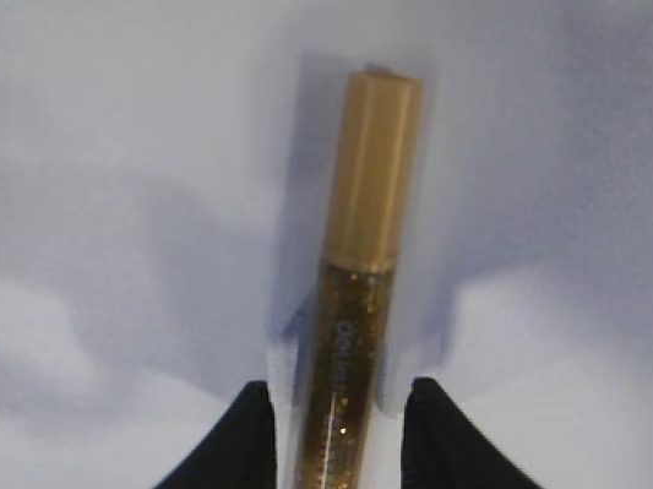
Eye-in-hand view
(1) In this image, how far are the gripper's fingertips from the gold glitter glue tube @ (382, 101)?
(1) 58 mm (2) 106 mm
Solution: 1
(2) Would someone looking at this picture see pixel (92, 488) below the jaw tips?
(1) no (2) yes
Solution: 2
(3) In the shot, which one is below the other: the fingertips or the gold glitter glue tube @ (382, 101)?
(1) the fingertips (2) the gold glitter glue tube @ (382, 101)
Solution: 1
